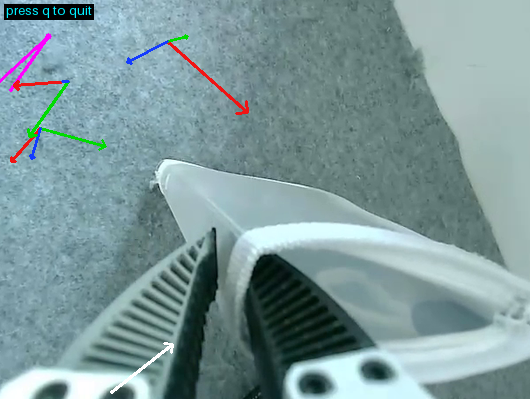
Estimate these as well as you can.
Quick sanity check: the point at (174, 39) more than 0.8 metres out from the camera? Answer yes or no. no
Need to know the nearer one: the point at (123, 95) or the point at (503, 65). the point at (123, 95)
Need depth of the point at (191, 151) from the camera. 0.310 metres
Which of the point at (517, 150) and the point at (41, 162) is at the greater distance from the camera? the point at (517, 150)
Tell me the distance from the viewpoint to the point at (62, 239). 0.263 metres
